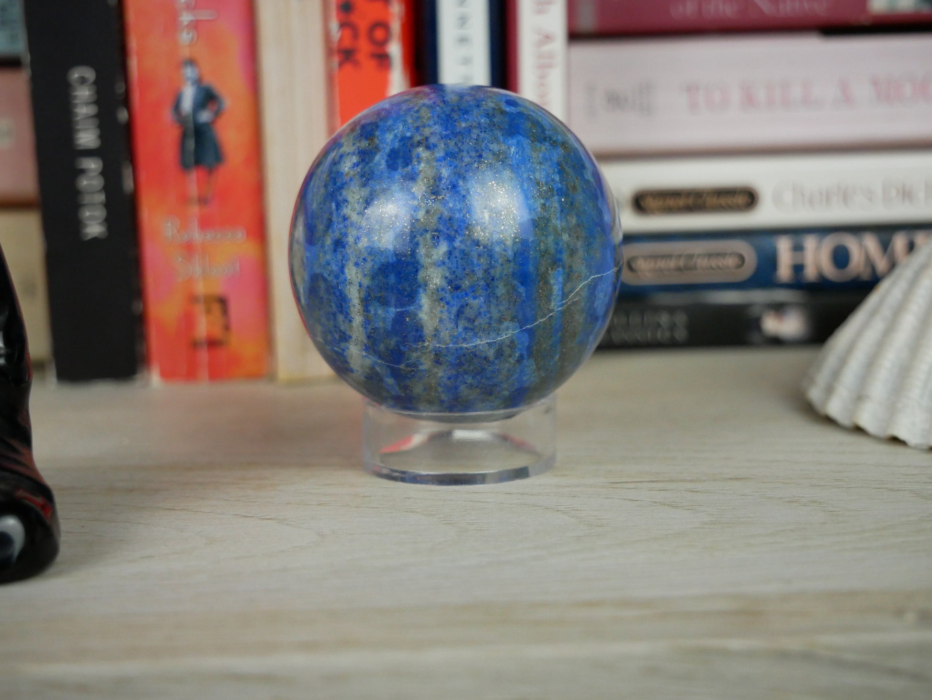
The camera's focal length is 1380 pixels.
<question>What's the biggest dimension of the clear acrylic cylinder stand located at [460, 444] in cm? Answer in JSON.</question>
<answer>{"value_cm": 4.3}</answer>
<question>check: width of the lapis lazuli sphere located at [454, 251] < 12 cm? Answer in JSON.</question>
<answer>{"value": true}</answer>
